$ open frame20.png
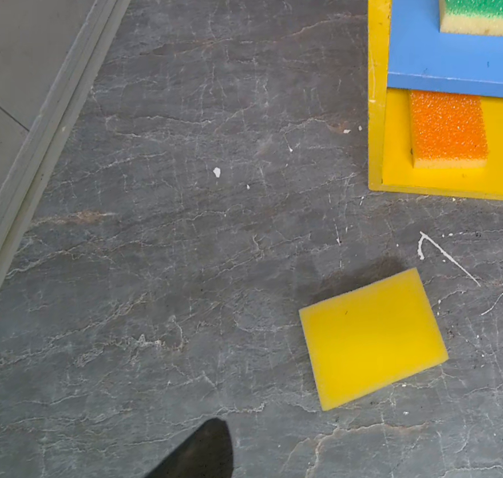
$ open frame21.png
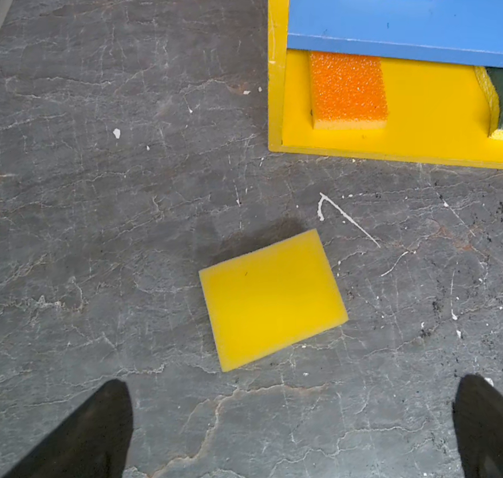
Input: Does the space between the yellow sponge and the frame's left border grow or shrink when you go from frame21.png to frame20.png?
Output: grow
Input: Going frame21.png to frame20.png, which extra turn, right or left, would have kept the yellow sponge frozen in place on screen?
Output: right
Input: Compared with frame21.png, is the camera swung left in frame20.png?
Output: yes
